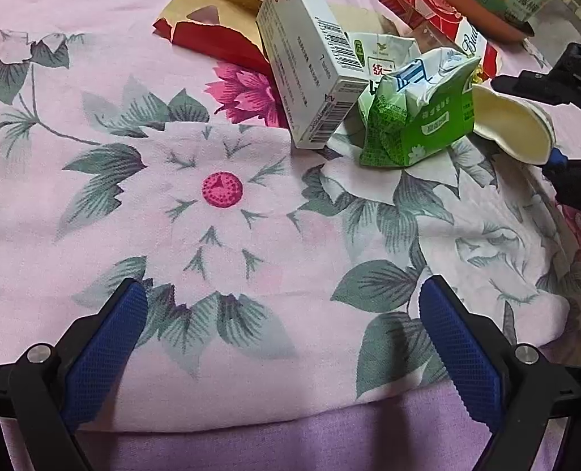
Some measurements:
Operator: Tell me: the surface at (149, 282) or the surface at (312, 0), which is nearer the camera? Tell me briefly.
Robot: I'd say the surface at (149, 282).
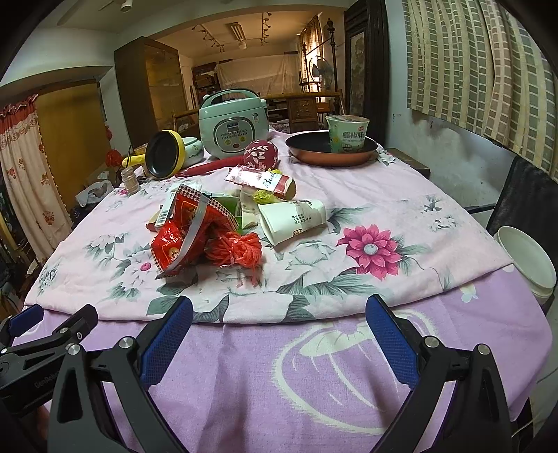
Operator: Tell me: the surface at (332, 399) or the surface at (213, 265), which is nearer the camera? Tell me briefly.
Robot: I'd say the surface at (332, 399).
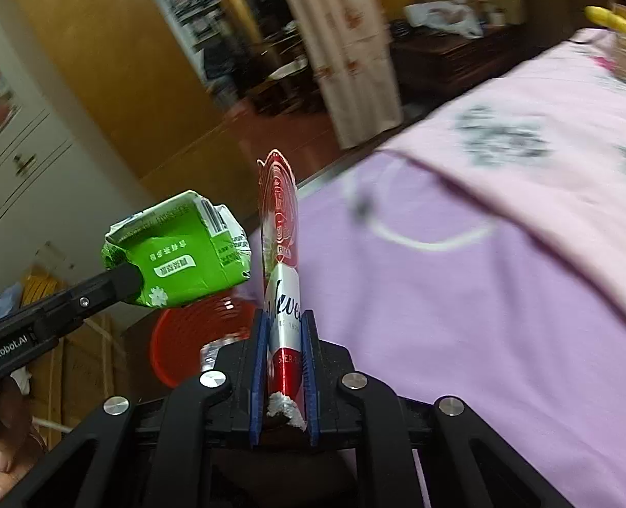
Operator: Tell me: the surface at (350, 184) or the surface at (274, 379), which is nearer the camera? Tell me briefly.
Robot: I'd say the surface at (274, 379).
